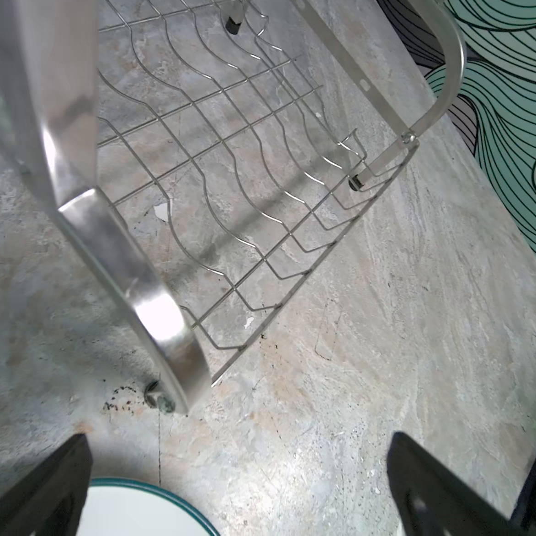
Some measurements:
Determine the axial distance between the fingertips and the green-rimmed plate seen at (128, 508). Approximately 4.1 cm
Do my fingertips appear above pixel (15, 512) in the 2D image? Yes
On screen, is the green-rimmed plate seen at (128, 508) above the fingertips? No
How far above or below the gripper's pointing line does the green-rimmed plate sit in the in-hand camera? 10.8 cm down
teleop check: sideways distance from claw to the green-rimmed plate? 6.3 cm to the left
